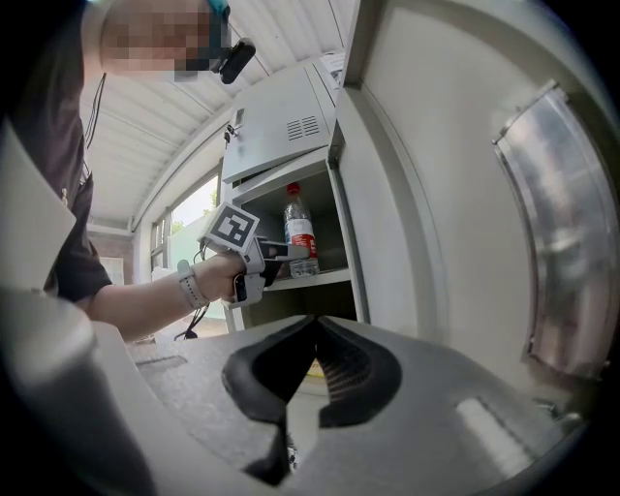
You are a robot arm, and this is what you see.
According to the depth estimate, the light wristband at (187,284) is 0.175 m from the camera.
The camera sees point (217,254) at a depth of 0.215 m.
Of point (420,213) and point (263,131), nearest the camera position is point (420,213).
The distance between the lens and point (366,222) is 0.176 m.
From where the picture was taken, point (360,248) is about 0.208 m away.
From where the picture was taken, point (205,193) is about 1.611 m away.
